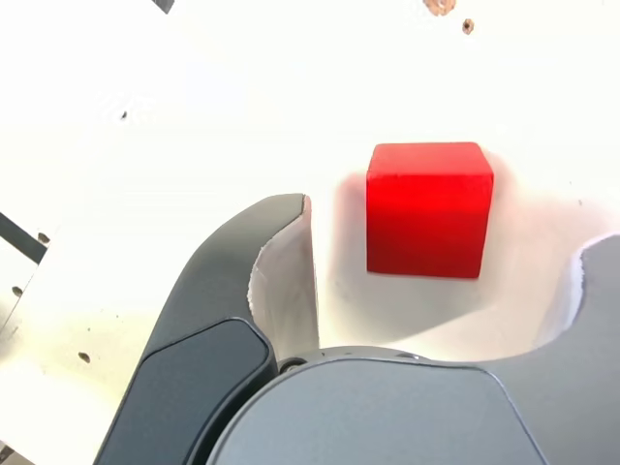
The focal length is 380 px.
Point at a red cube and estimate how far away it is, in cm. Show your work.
Location: (429, 191)
Edges: (366, 210), (489, 210)
Apparent span = 489 - 366 = 123 px
True span ≈ 3.6 cm
Distance from the camera = focal length × true span / apparent span = 380 × 3.6 / 123 = 11.1 cm
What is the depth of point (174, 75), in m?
0.164
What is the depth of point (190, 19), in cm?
15.2
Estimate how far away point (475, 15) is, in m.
0.128
